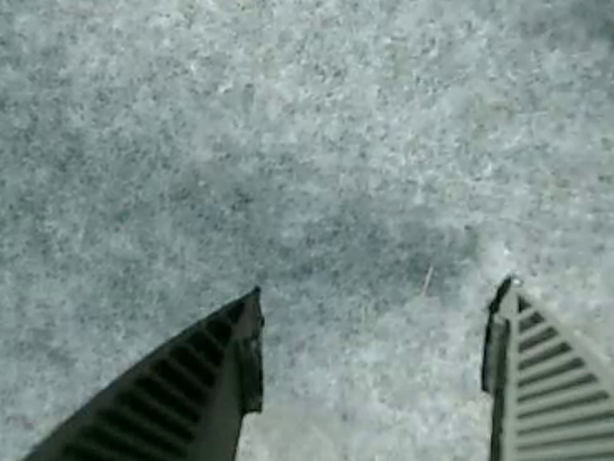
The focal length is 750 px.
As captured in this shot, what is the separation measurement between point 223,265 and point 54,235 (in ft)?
0.114

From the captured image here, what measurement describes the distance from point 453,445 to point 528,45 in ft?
0.238

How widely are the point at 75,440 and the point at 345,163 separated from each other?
70 millimetres

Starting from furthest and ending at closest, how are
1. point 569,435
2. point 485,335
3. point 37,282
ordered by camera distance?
point 37,282, point 485,335, point 569,435

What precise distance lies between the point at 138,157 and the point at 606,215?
0.282 feet

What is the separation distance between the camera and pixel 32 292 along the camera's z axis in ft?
0.484

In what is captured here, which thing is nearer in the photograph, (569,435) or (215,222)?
(569,435)

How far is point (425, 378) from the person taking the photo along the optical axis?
0.448 ft

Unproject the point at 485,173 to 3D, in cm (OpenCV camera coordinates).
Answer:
(3.2, -1.0, 13.4)

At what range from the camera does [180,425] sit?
0.314 feet

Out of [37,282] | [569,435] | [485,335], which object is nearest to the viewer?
[569,435]

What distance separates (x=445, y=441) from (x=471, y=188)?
46mm

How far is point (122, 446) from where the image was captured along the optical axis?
0.089 meters

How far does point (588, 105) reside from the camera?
0.433ft

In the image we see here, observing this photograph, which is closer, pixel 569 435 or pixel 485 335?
pixel 569 435

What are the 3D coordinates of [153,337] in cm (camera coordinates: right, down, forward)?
(-2.9, 2.0, 14.3)

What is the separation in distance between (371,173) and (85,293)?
0.060 metres

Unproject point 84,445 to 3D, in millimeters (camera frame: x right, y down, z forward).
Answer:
(-26, 25, 88)

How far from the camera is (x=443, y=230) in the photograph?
0.443ft

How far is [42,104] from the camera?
0.146m

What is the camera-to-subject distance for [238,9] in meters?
0.139

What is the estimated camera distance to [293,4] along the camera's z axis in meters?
0.138
